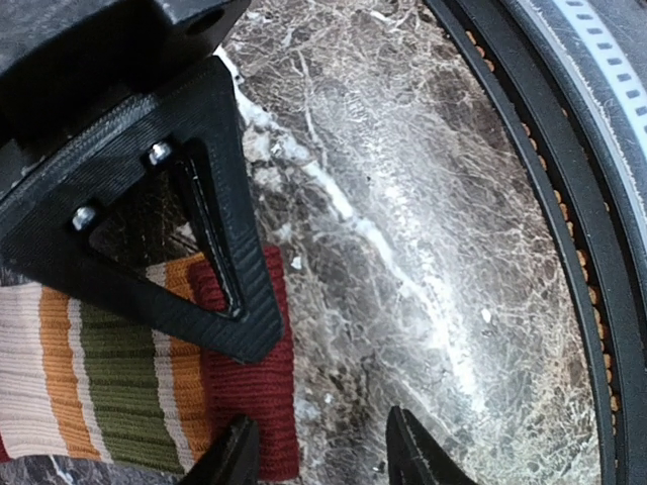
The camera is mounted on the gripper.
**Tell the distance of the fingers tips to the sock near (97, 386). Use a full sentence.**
Measured at the fingertips, my distance to the sock near (97, 386) is 8.3 cm.

